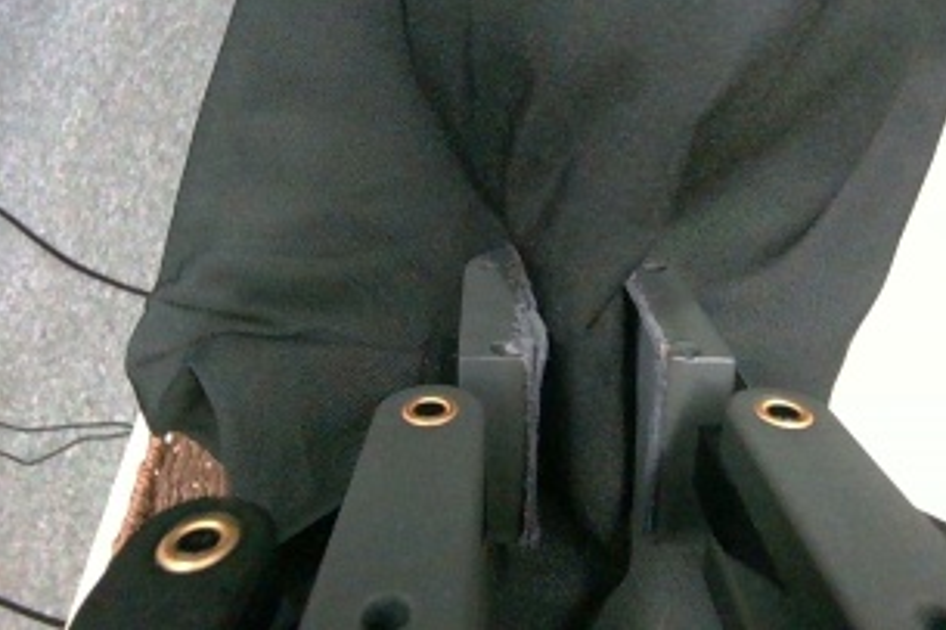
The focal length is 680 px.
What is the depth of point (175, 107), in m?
1.26
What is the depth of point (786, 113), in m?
0.10
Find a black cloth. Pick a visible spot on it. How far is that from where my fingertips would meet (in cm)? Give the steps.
Where the fingertips would meet: pixel (563, 302), depth ≈ 11.4 cm
Black cloth: pixel (603, 76), depth ≈ 9.2 cm
Ahead = object depth − fingertip depth = 9.2 − 11.4 = -2.2 cm
Right of the fingertips ≈ 0.4 cm
Down from the fingertips ≈ -3.2 cm
Distance = √(ahead² + right² + down²) = √((-2.2)² + 0.4² + (-3.2)²) = 3.9 cm
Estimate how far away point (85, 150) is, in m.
1.26
